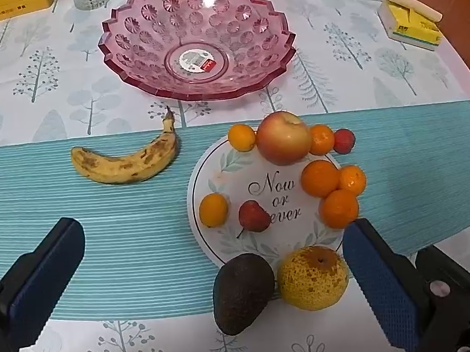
Prompt: When the wrist drifts left in the image from above the dark avocado, is it going toward or away from the spotted banana?
Response: toward

Prompt: To make the apple's bounding box enclose the spotted banana as well, do you extend it on the left or right side?
Response: left

Prompt: If the robot was trying to centre the yellow pear, did its aim overshoot to the right?
Response: no

Prompt: With scissors working down from the picture's top, which of the yellow pear or the apple do they reach first?
Response: the apple

